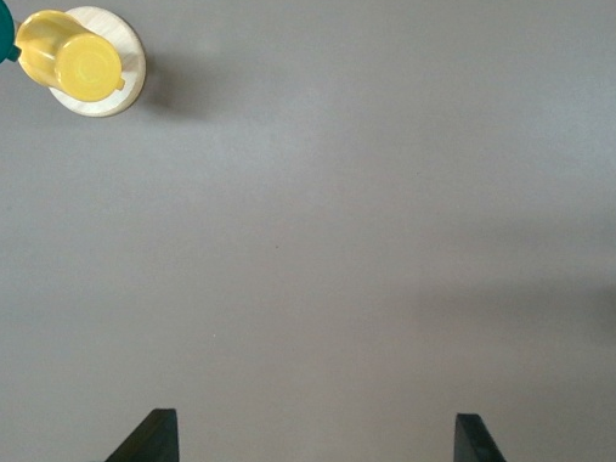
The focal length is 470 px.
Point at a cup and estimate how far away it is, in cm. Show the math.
Location: (68, 58)
Edges: (51, 87), (88, 30)
Size in the image = sqrt((88 - 51)^2 + (87 - 30)^2) = 68 px
True size: about 6.9 cm
Distance from the camera = focal length * true size / size in the image = 470 * 6.9 / 68 = 47.7 cm
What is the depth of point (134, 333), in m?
0.663
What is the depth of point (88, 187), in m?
0.627
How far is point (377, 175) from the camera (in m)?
0.606
